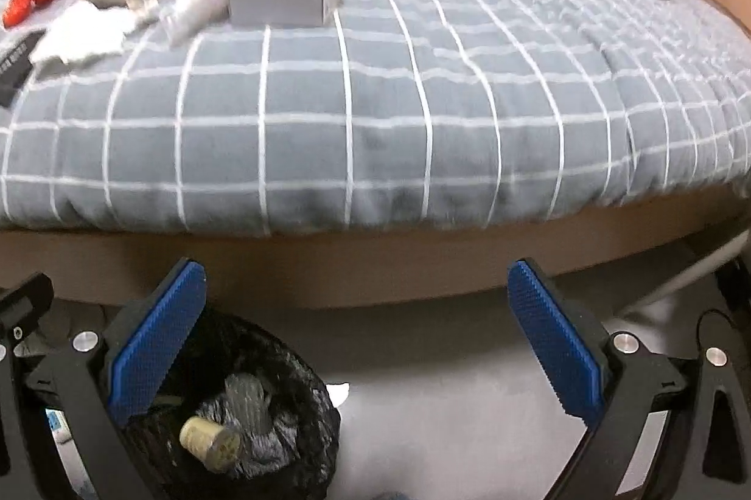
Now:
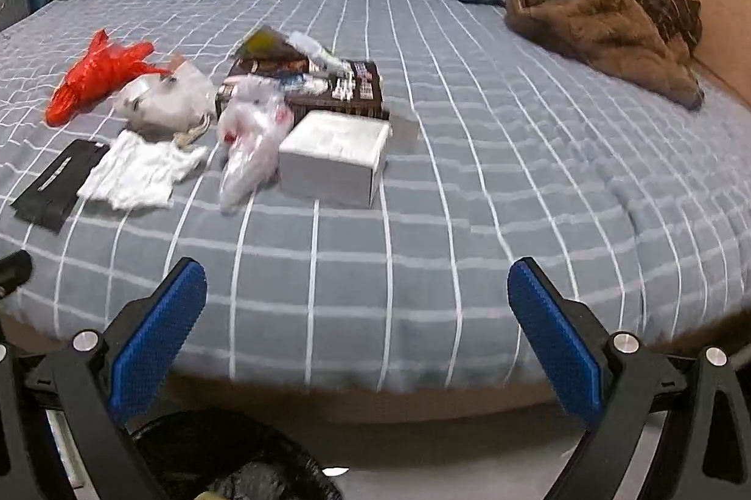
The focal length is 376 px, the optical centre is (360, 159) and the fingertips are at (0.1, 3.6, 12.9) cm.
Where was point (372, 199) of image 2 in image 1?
[325, 19]
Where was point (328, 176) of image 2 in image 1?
out of view
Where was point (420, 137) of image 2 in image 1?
out of view
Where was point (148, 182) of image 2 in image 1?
[99, 36]
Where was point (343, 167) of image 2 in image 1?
out of view
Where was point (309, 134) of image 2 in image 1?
out of view
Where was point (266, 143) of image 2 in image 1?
out of view
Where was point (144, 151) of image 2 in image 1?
[96, 15]
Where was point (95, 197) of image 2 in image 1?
[47, 58]
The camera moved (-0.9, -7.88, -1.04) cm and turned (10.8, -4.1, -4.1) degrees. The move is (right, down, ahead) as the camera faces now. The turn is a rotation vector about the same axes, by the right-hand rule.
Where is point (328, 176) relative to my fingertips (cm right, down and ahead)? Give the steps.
Same point in image 1: out of view, so can't triangulate
Estimated depth ≈ 26.3 cm
Right of the camera = (x - centre x) · depth / focal length = (328 - 360) · 26.3 / 376 = -2.2 cm
Down from the camera = (y - centre y) · depth / focal length = (176 - 159) · 26.3 / 376 = 1.2 cm
From the fingertips = (right, down, depth) - fingertips = (-2.2, 1.2, 26.3) - (0.1, 3.6, 12.9) = (-2.3, -2.4, 13.4) cm
Between the fingers? no
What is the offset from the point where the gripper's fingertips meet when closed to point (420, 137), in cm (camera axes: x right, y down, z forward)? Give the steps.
Same point in image 1: out of view, so can't triangulate
Estimated depth ≈ 36.1 cm
Right of the camera = (x - centre x) · depth / focal length = (420 - 360) · 36.1 / 376 = 5.8 cm
Down from the camera = (y - centre y) · depth / focal length = (137 - 159) · 36.1 / 376 = -2.1 cm
From the fingertips = (right, down, depth) - fingertips = (5.8, -2.1, 36.1) - (0.1, 3.6, 12.9) = (5.7, -5.7, 23.2) cm
Between the fingers? no
